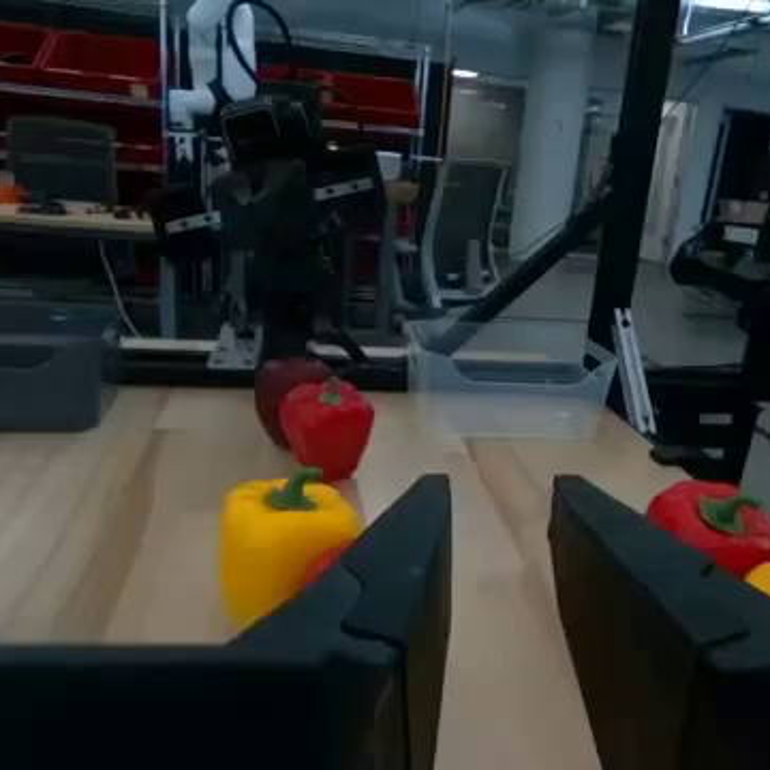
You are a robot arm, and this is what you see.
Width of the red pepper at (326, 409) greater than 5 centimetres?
yes
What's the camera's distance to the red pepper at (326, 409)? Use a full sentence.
In this image, the depth of the red pepper at (326, 409) is roughly 51.7 centimetres.
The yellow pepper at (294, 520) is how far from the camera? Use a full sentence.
Relative to the camera, the yellow pepper at (294, 520) sits at a depth of 34.1 centimetres.
